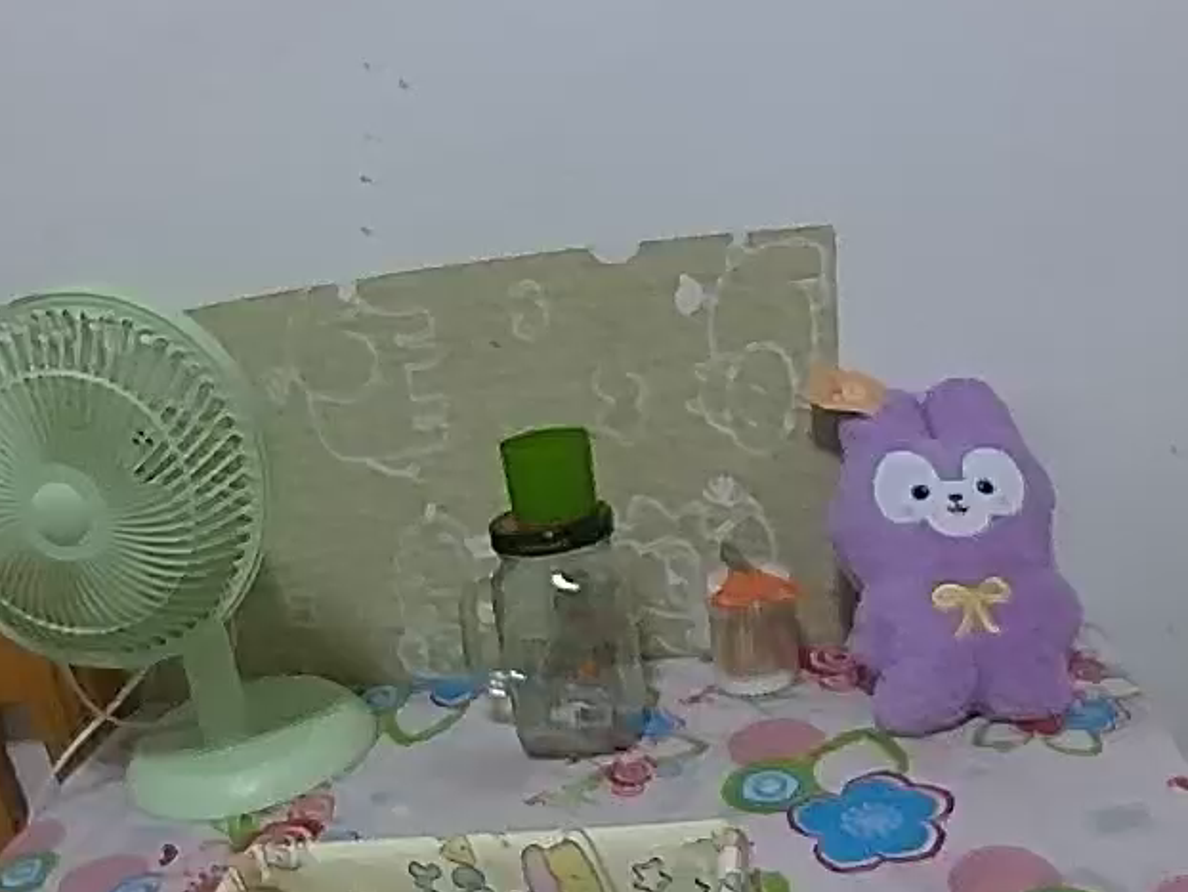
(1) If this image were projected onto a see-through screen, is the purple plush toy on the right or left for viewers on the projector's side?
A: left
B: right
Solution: B: right
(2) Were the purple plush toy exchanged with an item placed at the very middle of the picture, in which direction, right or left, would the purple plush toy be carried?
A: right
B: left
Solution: B: left
